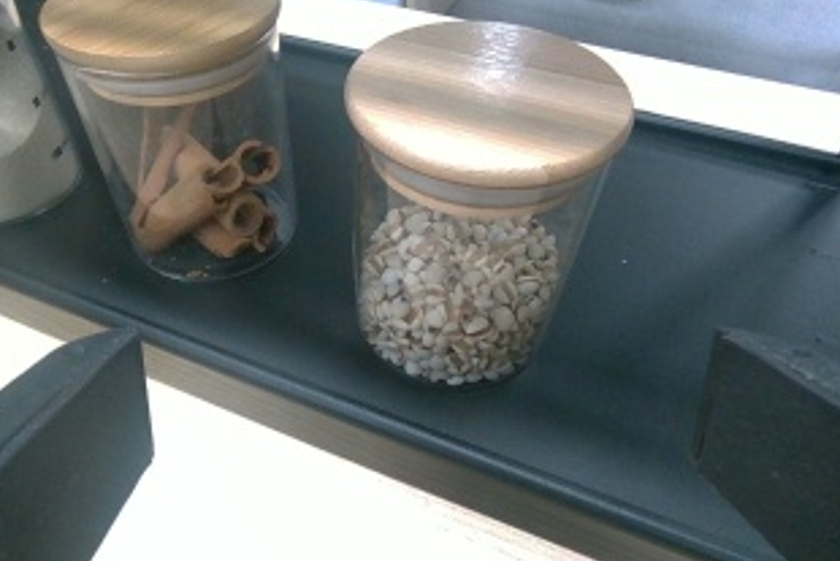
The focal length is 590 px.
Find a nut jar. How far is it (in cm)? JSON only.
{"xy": [489, 109], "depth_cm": 12.8}
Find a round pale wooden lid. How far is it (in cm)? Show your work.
Pixel: (150, 31)
Endpoints: (42, 29), (272, 29)
Apparent size = 272 − 42 = 230 px
Real size ≈ 5.9 cm
Distance = focal length × real size ÷ apparent size = 590 × 5.9 ÷ 230 = 15.1 cm
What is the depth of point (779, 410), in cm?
7.5
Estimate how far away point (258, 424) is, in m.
0.186
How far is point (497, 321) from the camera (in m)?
0.157
